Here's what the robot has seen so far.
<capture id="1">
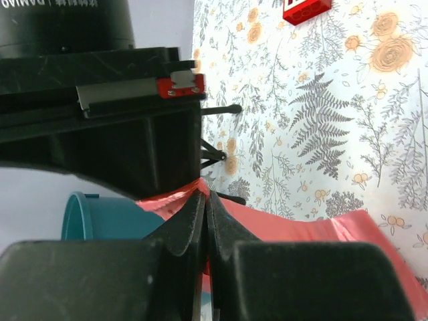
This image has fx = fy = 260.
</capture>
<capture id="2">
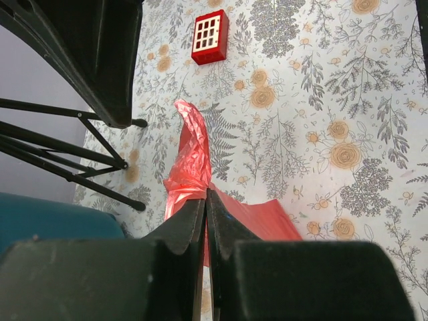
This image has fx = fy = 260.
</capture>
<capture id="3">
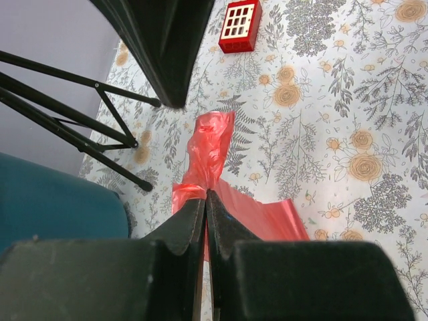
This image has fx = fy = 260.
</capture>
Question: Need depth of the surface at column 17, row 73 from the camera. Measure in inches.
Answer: approximately 20.5 inches

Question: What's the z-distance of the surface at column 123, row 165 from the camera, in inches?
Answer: approximately 22.6 inches

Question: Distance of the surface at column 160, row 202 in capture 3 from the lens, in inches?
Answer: approximately 20.0 inches

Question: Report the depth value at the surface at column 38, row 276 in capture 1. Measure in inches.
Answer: approximately 1.2 inches

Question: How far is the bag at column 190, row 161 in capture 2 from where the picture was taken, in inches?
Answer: approximately 5.9 inches

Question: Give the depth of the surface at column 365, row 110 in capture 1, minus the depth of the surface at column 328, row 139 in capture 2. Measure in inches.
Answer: -2.8 inches

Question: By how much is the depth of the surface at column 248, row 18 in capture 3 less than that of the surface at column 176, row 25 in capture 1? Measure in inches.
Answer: 8.3 inches

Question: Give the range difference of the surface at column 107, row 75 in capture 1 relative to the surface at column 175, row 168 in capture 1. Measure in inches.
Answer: approximately -1.9 inches

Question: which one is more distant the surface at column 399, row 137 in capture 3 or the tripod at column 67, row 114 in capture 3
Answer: the tripod at column 67, row 114 in capture 3

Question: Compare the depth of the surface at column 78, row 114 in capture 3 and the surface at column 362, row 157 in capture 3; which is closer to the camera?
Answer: the surface at column 362, row 157 in capture 3

